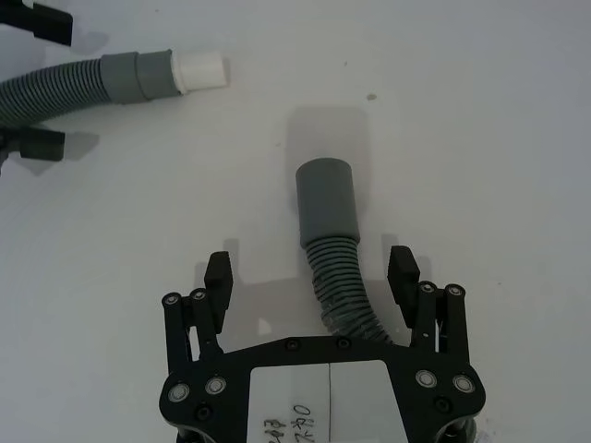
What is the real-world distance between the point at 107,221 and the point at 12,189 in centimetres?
5.4

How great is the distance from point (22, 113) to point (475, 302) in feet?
0.758

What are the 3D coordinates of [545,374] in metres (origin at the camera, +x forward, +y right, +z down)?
(0.142, 0.098, 0.061)

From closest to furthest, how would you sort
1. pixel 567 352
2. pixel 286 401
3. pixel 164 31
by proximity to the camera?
1. pixel 286 401
2. pixel 567 352
3. pixel 164 31

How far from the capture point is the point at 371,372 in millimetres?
105

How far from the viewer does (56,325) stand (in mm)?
157

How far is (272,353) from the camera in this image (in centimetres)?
11.1

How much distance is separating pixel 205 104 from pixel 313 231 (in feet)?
0.310

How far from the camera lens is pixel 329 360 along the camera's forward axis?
0.357 ft

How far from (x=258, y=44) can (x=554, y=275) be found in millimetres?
182

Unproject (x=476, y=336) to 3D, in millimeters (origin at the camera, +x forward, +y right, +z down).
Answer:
(148, 73, 47)

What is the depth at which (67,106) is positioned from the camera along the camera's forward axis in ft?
0.602

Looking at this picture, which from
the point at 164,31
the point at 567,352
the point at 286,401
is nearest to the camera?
the point at 286,401

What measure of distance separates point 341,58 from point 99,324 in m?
0.174

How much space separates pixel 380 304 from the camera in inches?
6.04

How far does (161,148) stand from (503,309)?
173 mm

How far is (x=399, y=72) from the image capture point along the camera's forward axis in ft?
0.613

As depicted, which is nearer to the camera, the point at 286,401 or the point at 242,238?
the point at 286,401

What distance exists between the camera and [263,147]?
178 mm

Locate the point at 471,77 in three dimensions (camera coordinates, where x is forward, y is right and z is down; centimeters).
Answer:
(18.4, 8.9, -7.4)

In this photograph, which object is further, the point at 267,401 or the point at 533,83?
the point at 533,83

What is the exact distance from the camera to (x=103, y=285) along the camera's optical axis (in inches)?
6.36
